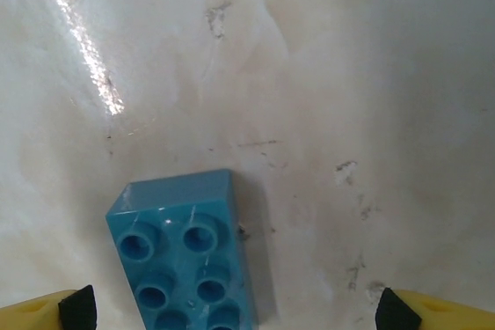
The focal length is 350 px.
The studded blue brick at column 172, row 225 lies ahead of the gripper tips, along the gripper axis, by 7 mm.
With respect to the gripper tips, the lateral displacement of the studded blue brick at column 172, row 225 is 16 mm to the left.
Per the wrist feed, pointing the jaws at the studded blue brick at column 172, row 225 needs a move up.
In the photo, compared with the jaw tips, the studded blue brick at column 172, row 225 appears higher.
